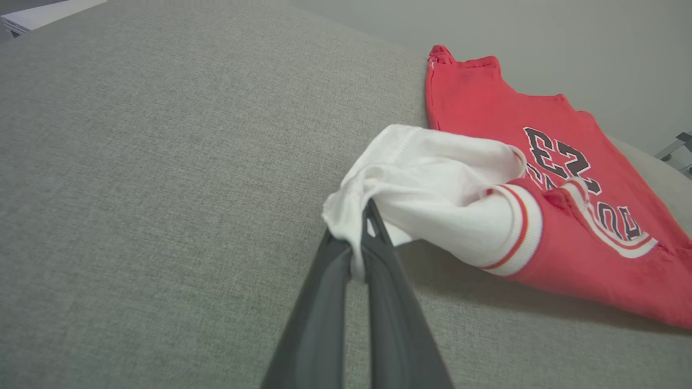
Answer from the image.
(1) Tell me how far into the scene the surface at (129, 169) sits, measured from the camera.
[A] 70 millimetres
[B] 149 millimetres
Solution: B
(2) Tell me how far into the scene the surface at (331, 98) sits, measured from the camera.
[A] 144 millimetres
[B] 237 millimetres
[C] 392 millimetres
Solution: B
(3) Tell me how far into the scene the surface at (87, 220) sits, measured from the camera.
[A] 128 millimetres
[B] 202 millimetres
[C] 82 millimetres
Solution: A
